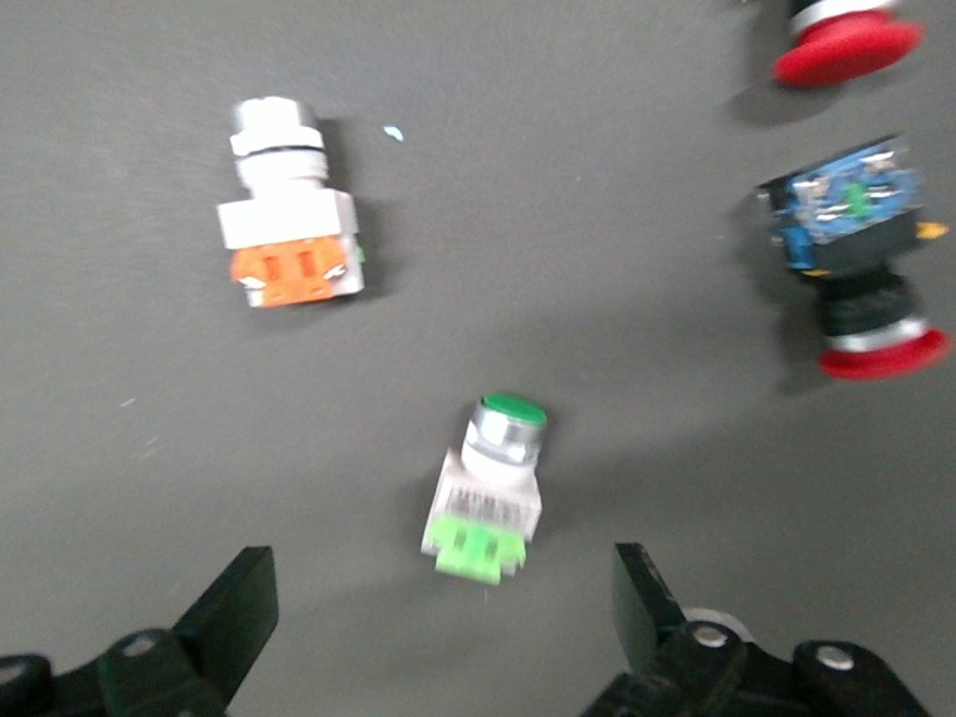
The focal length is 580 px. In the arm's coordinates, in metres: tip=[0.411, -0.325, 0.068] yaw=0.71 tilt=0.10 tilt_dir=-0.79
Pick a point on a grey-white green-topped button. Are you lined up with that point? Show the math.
Grey-white green-topped button: pixel (484, 499)
Going straight down, the gripper lands at: (452, 519)
Offset right in the picture ≈ 0.012 m
Offset up in the picture ≈ 0.007 m
Picture right, in the arm's axes = (cos(yaw), sin(yaw)) = (cos(0.71), sin(0.71)) = (0.758, 0.652)
Picture up, in the arm's axes = (-sin(yaw), cos(yaw)) = (-0.652, 0.758)
Move = offset right * picture right + offset up * picture up = 0.012 * (0.758, 0.652) + 0.007 * (-0.652, 0.758) = (0.005, 0.013) m
Target = tip + move = (0.411, -0.325) + (0.005, 0.013) = (0.416, -0.312) m
Length of the move = sqrt(0.005^2 + 0.013^2) = 0.014 m
Lined up (within 0.02 m)? 0.014 < 0.02, so yes
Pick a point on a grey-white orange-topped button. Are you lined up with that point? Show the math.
Grey-white orange-topped button: pixel (290, 223)
Going straight down, the gripper lands at: (452, 519)
Offset right in the picture ≈ -0.048 m
Offset up in the picture ≈ 0.103 m
Picture right, in the arm's axes = (cos(yaw), sin(yaw)) = (cos(0.71), sin(0.71)) = (0.758, 0.652)
Picture up, in the arm's axes = (-sin(yaw), cos(yaw)) = (-0.652, 0.758)
Move = offset right * picture right + offset up * picture up = -0.048 * (0.758, 0.652) + 0.103 * (-0.652, 0.758) = (-0.104, 0.047) m
Target = tip + move = (0.411, -0.325) + (-0.104, 0.047) = (0.307, -0.278) m
Length of the move = sqrt((-0.104)^2 + 0.047^2) = 0.114 m
Lined up (within 0.02 m)? 0.114 >= 0.02, so no
